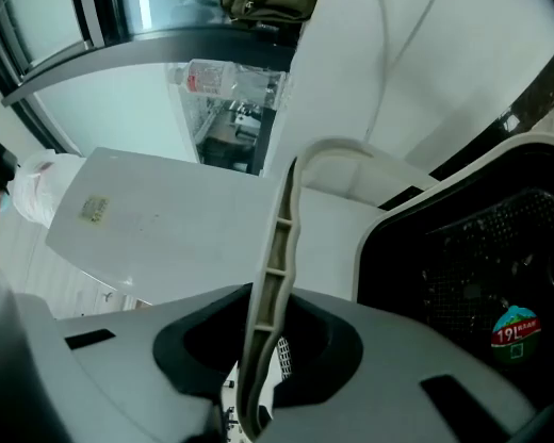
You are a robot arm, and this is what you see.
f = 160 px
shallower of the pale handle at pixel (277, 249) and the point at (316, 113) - The pale handle at pixel (277, 249).
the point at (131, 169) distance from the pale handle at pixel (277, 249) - 13.9 in.
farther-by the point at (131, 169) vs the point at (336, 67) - 4.3 in.
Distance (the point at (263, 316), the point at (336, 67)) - 9.9 in.
